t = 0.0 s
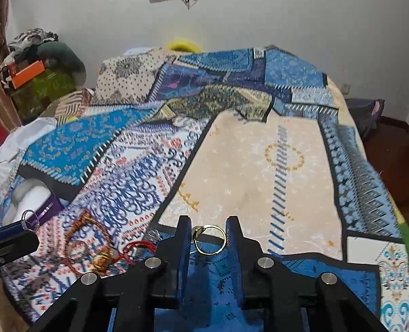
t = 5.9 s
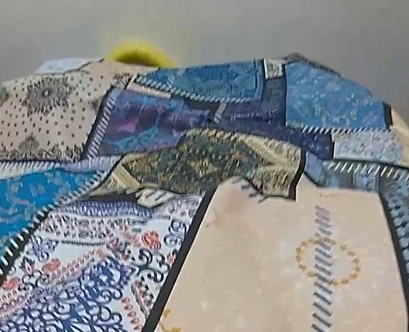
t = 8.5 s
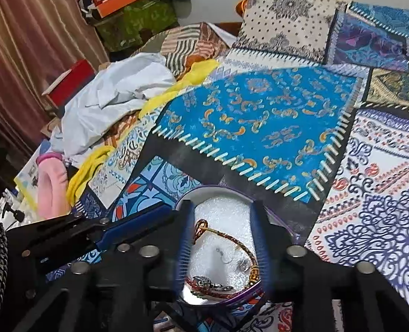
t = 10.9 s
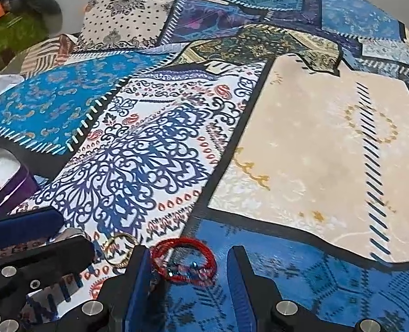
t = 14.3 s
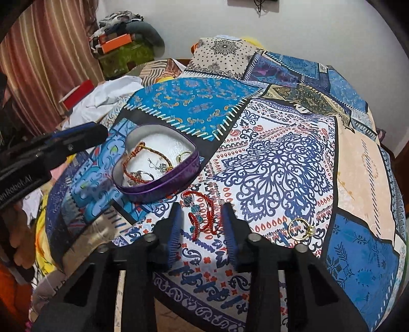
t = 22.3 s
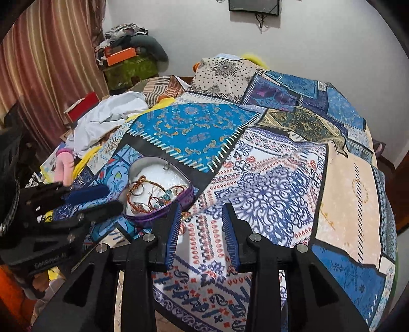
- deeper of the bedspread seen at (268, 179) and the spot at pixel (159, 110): the spot at pixel (159, 110)
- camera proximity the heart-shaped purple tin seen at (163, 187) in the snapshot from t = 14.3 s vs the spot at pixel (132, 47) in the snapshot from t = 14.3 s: the heart-shaped purple tin seen at (163, 187) in the snapshot from t = 14.3 s
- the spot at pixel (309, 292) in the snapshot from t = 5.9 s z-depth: 238 mm
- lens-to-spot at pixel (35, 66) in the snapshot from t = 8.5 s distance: 1186 mm
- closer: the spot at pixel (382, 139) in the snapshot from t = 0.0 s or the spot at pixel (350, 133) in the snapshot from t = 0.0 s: the spot at pixel (350, 133) in the snapshot from t = 0.0 s
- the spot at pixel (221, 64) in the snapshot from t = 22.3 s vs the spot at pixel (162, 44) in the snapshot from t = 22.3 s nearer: the spot at pixel (221, 64) in the snapshot from t = 22.3 s
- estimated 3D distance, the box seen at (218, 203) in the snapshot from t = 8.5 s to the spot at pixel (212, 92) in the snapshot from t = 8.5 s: 152 mm
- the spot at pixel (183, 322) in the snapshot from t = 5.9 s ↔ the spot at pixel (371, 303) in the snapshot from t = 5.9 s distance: 133 mm
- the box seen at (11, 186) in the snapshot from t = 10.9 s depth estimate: 189 mm
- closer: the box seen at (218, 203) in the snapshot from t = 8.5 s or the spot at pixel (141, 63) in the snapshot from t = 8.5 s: the box seen at (218, 203) in the snapshot from t = 8.5 s
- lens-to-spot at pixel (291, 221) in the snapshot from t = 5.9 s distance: 311 mm
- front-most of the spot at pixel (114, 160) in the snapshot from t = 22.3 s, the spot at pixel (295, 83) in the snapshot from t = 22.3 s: the spot at pixel (114, 160) in the snapshot from t = 22.3 s
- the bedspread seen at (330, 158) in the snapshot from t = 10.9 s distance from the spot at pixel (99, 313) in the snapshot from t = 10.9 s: 171 mm
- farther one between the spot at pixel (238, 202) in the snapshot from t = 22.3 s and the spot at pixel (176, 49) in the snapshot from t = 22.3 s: the spot at pixel (176, 49) in the snapshot from t = 22.3 s
